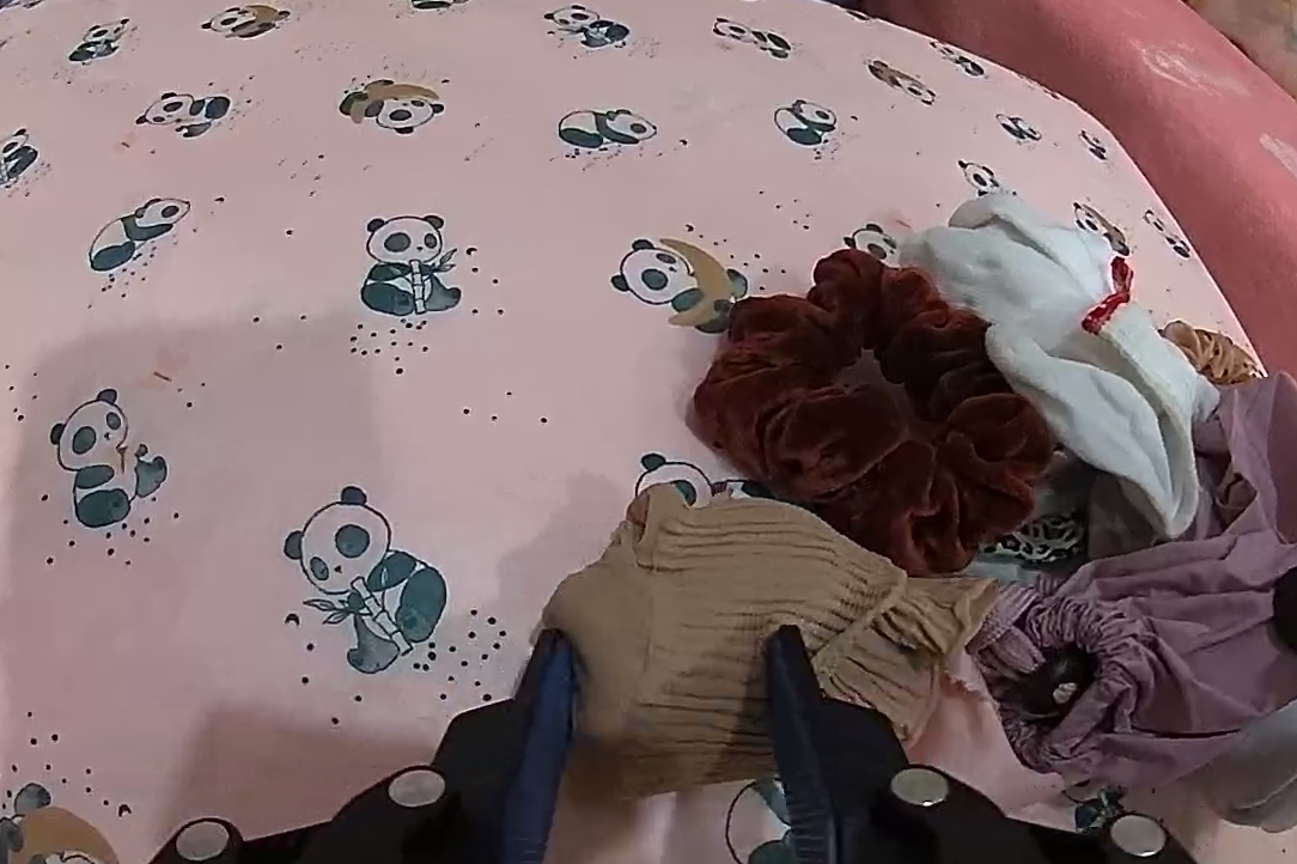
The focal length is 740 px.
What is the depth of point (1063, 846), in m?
0.07
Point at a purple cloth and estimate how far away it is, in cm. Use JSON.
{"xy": [1192, 663], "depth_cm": 11.6}
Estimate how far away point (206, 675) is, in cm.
11.4
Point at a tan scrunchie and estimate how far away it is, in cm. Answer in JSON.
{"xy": [687, 594], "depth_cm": 12.0}
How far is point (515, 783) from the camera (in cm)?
8.0
